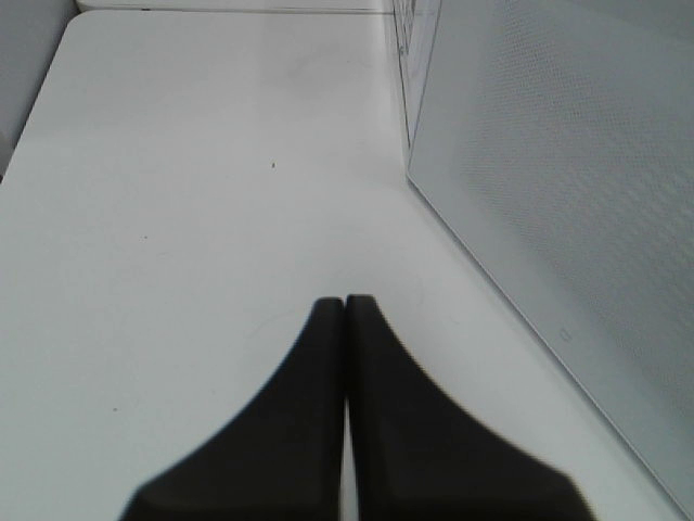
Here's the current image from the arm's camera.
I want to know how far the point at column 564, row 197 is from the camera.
It's roughly 29.1 centimetres from the lens.
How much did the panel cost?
I can't tell from the photo.
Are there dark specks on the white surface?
Yes, a few small dark specks are visible on it.
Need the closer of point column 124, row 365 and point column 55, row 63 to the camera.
The nearer one is point column 124, row 365.
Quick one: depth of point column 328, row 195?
The camera is 44.4 centimetres from point column 328, row 195.
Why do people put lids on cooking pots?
A lid traps heat and steam, so food cooks faster.
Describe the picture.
Dark gripper fingers point over an empty white surface with a few specks, beside a pale panel covered in tiny holes.
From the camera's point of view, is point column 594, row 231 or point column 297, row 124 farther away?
The farther one is point column 297, row 124.
